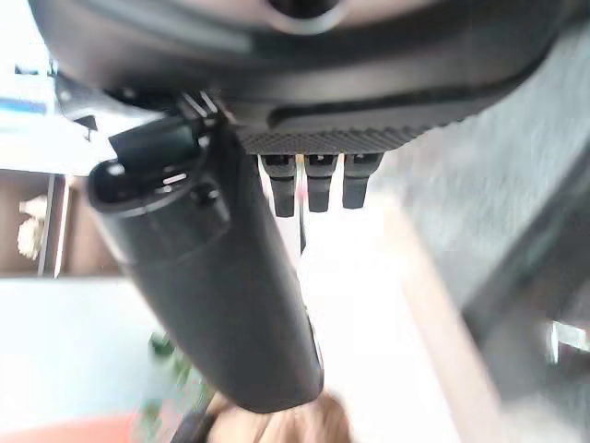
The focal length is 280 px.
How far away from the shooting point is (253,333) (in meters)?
0.087

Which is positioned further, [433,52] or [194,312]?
[194,312]

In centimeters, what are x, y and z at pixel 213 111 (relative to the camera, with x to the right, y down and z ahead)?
(-1.6, -2.4, 5.6)

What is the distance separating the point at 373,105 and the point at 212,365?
0.088m

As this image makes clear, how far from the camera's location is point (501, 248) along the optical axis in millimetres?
241

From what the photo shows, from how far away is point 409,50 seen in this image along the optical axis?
0.045m

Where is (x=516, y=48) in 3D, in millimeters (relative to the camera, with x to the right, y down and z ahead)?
(36, -29, 45)

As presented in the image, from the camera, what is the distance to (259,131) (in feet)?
0.208

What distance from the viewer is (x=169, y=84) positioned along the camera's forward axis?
0.050 metres

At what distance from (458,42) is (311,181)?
9.6cm

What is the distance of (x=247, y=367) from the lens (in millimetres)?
96

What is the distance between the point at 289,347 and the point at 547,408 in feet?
0.771

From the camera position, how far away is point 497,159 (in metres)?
0.249

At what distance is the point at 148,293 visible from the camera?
71mm

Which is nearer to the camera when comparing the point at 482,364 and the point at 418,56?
the point at 418,56

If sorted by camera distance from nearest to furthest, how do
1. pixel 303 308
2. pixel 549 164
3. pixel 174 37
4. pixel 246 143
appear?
pixel 174 37 → pixel 246 143 → pixel 303 308 → pixel 549 164

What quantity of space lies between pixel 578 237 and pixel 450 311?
0.118 m

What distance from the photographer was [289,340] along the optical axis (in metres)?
0.097

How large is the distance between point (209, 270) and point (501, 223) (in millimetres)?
266

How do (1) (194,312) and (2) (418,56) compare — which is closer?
(2) (418,56)

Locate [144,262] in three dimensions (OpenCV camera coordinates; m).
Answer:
(-0.034, 0.008, 0.064)

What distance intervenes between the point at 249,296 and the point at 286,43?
6.0cm

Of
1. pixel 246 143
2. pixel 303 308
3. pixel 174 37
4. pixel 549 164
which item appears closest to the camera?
pixel 174 37
